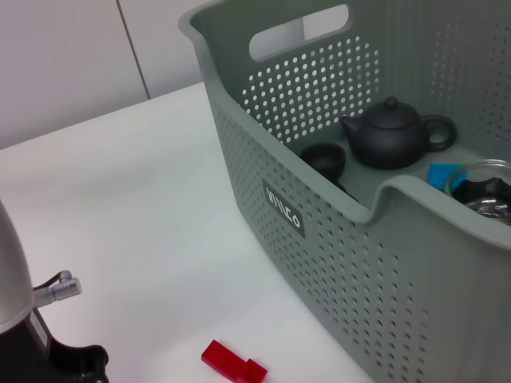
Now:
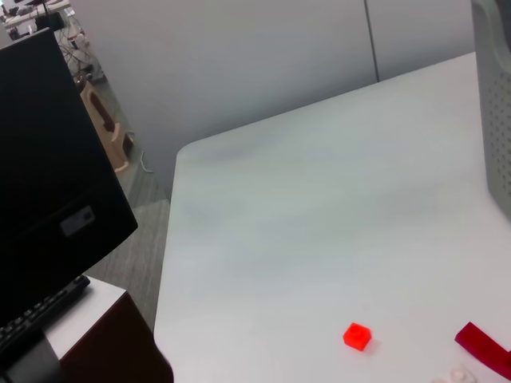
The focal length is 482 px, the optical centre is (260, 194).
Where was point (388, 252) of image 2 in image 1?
[148, 279]
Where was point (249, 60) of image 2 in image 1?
[0, 77]
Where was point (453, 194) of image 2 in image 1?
[210, 212]
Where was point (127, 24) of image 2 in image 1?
out of view
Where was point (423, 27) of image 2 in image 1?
[185, 47]
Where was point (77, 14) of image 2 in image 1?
out of view
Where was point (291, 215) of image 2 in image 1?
[50, 250]
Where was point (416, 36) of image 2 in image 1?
[180, 55]
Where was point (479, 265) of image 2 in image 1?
[228, 280]
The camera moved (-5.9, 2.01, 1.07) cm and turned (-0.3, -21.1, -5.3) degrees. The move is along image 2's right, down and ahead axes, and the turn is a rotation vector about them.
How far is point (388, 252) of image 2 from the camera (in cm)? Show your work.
In image 1: (148, 279)
Lens distortion: small
Without the rotation = (148, 279) rotated by (0.3, 21.1, 5.3) degrees = (321, 272)
Parallax in x = 321 - 388 = -67 px
Pixels from centre = 321 - 260 = 61 px
Depth = (focal length × move right - pixels from centre × move ahead) / parallax = (482 × (-5.9) - 61 × 1.07) / (-67) = (-2843.8 - 65.27) / (-67) = -2909.07 / (-67) = 43.4 cm
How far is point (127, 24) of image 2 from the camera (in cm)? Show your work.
In image 1: out of view, so can't triangulate
Depth by eye ≈ 68.2 cm
